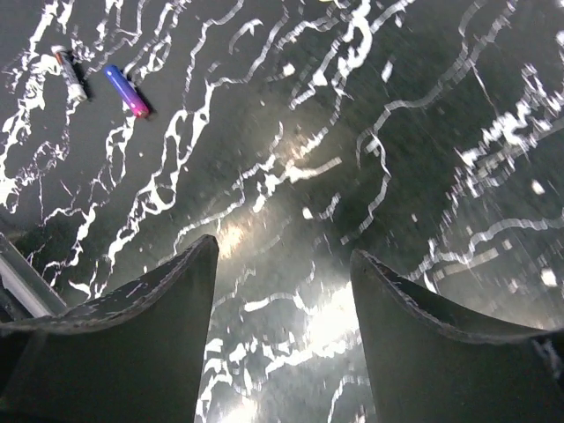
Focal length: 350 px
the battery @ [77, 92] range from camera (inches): 10.1
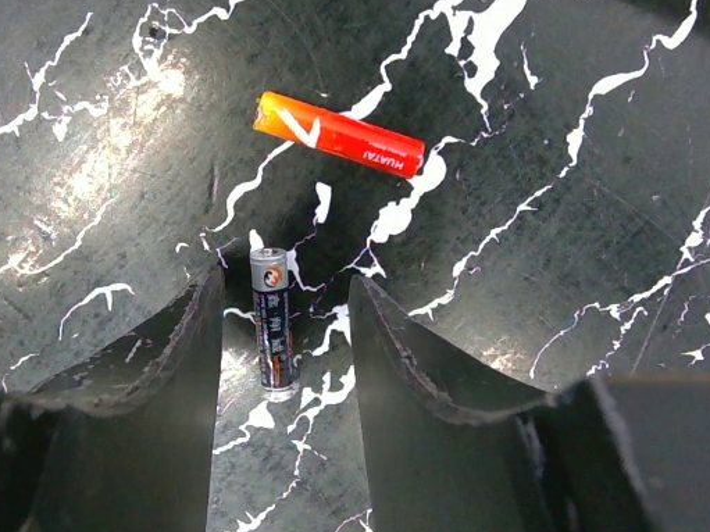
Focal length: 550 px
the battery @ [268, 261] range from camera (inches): 5.6
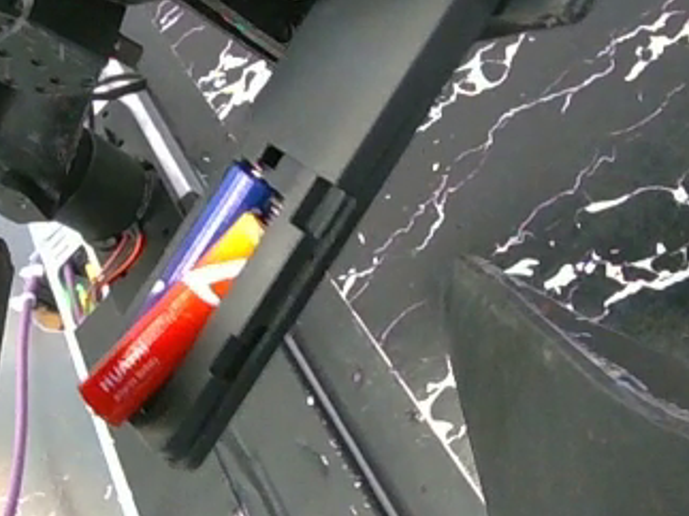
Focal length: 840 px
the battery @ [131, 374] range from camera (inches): 5.6
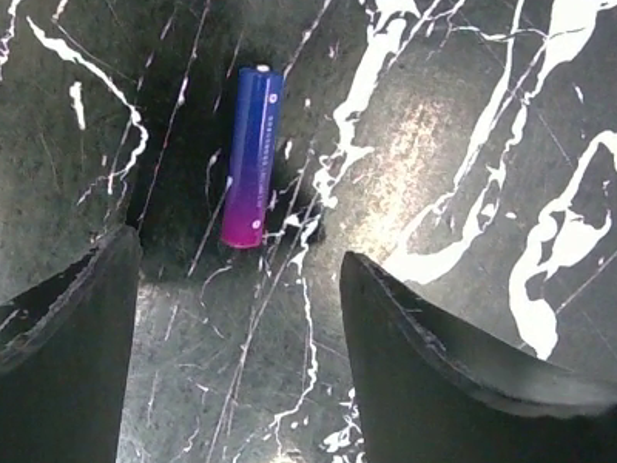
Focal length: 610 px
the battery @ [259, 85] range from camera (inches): 5.5
